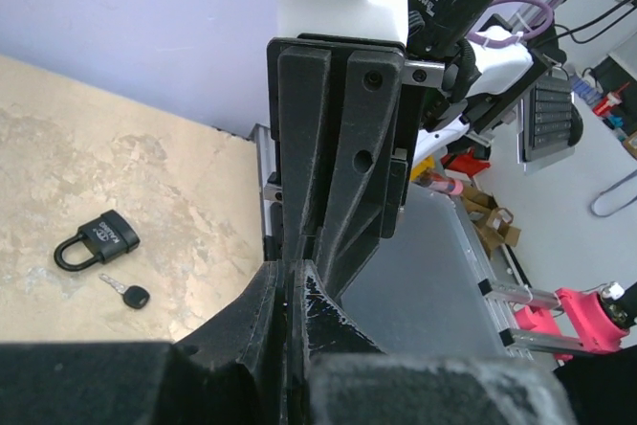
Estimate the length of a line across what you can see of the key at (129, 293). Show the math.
True size: about 5.8 cm
Endpoints: (102, 280), (146, 302)
Size in pixels = sqrt((146 - 102)^2 + (302 - 280)^2) = 49 px
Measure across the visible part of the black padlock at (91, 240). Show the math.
True size: about 5.1 cm
Endpoints: (83, 225), (104, 262)
Size in pixels = sqrt((104 - 83)^2 + (262 - 225)^2) = 43 px
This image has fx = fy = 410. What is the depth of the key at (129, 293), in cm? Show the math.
Depth = focal length * true size / size in pixels = 410 * 5.8 / 49 = 48.5 cm
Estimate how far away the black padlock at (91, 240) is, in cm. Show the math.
Depth = focal length * true size / size in pixels = 410 * 5.1 / 43 = 48.6 cm
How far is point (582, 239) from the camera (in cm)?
238.7
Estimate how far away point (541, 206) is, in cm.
263.7
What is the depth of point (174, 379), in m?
0.035
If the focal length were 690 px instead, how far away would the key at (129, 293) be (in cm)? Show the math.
Depth = focal length * true size / size in pixels = 690 * 5.8 / 49 = 81.7 cm
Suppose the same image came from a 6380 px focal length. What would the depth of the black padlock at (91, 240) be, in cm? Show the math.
Depth = focal length * true size / size in pixels = 6380 * 5.1 / 43 = 756.7 cm
